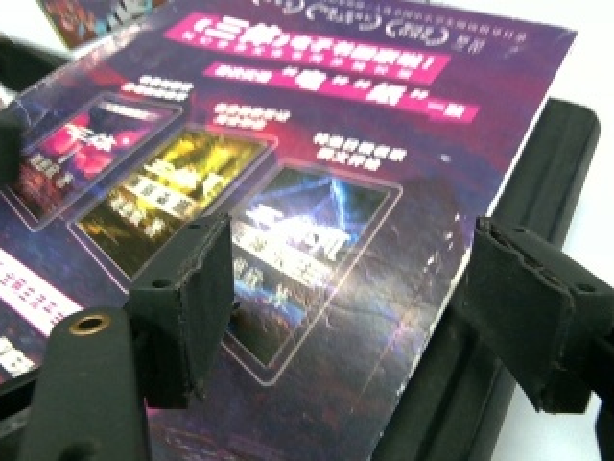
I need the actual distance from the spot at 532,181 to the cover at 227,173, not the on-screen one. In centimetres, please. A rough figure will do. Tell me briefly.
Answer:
~10 cm
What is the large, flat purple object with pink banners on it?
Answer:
A printed sheet or cover
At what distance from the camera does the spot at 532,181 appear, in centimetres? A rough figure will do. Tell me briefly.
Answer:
That's 14 cm.
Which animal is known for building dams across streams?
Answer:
The beaver
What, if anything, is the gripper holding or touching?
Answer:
The gripper's jaws are open around part of the printed item, and it does not appear to be gripping anything.
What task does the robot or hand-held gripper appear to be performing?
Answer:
Possibly picking up printed material
